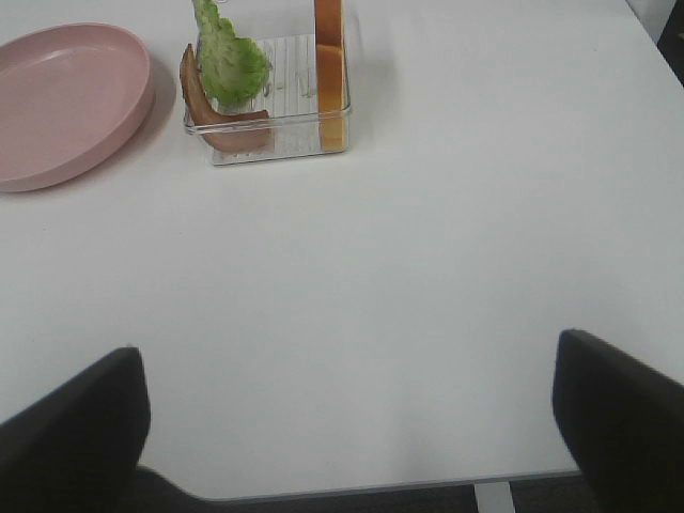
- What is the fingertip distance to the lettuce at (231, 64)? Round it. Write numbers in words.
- Forty-two centimetres.
